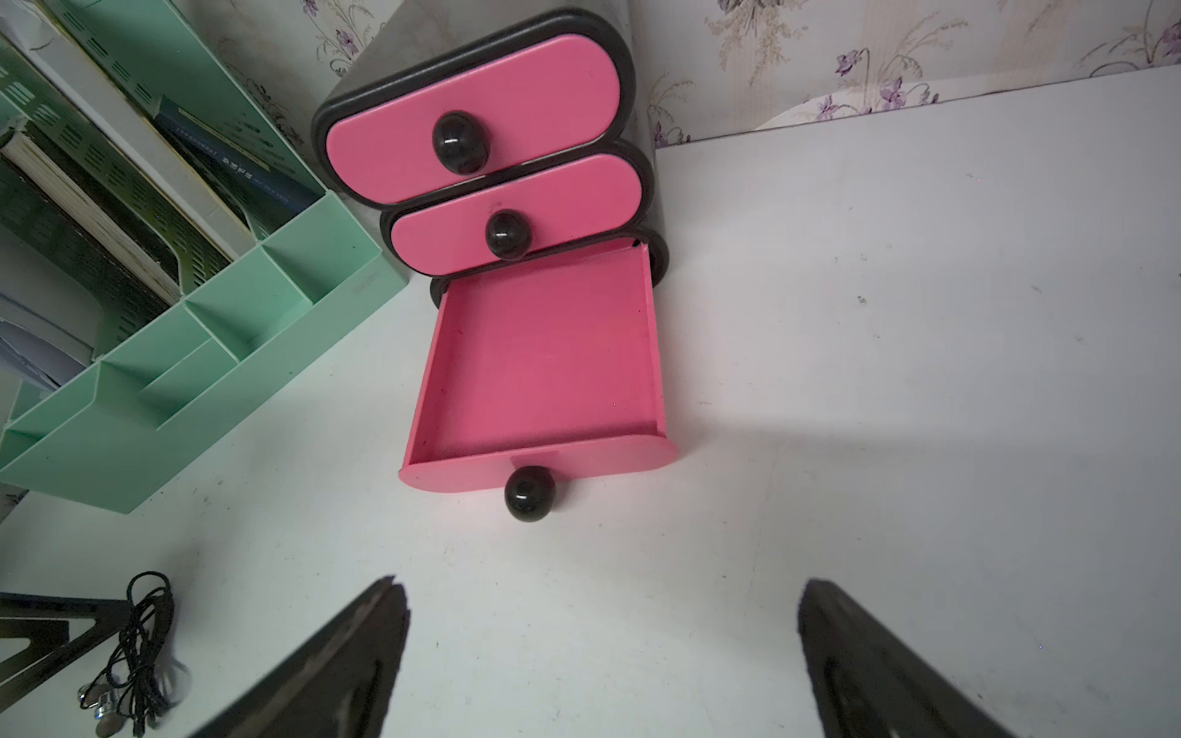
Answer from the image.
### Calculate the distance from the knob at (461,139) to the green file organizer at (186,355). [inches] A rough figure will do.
15 inches or so.

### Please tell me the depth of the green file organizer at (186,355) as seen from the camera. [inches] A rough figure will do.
16 inches.

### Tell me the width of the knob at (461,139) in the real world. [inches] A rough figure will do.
Just about 1 inch.

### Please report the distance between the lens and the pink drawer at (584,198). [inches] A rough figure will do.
Depth: 11 inches.

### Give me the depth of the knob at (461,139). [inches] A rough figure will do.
I'd estimate 9 inches.

